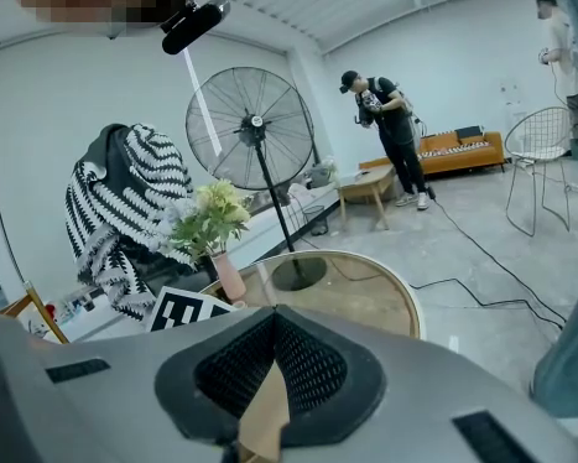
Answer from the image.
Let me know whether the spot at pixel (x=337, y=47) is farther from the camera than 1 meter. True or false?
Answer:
true
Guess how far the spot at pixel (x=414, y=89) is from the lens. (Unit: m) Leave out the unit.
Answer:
2.17
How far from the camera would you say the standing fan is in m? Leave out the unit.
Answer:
0.97
